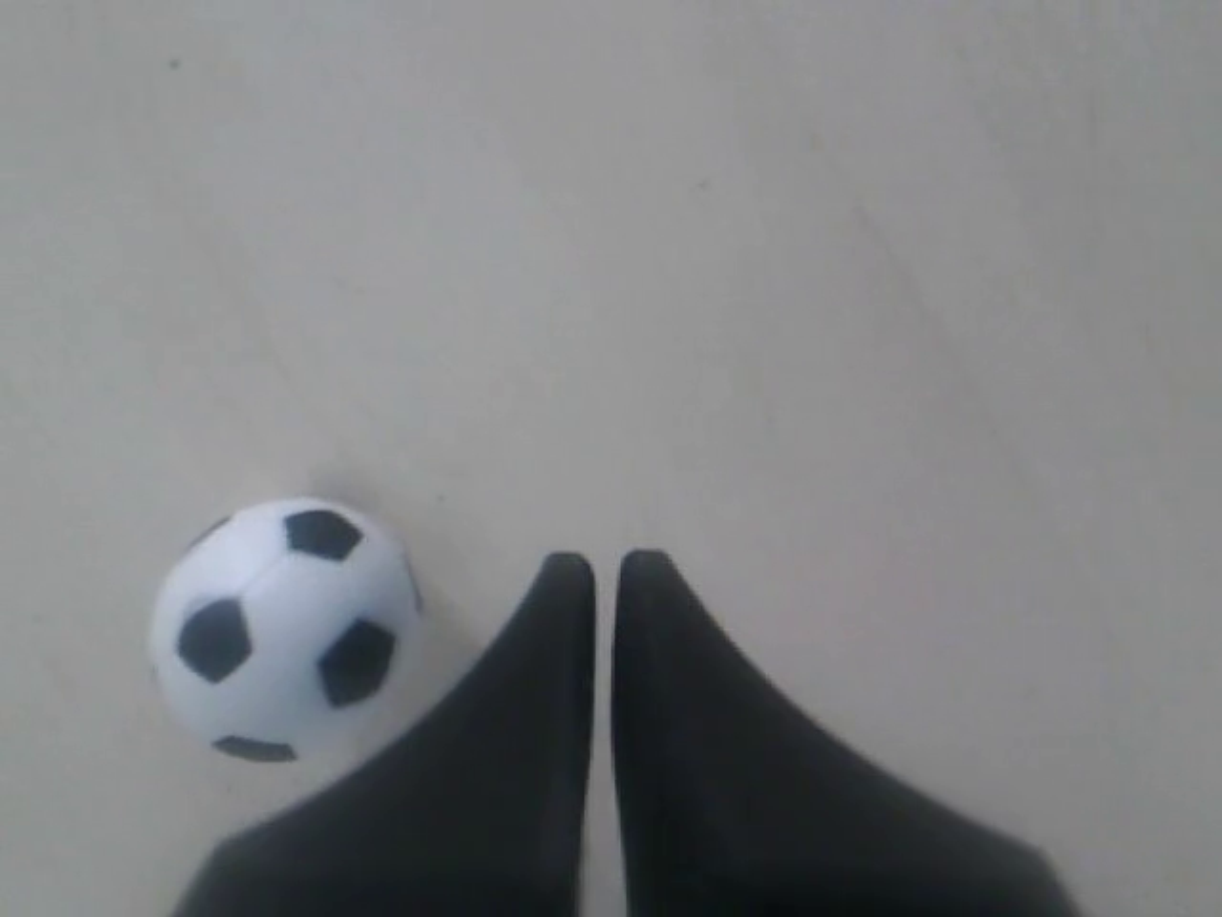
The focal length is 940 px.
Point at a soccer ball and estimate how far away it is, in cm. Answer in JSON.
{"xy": [287, 616], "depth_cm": 11.6}
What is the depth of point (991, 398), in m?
0.131
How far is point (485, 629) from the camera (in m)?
0.149
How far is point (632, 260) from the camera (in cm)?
13.0
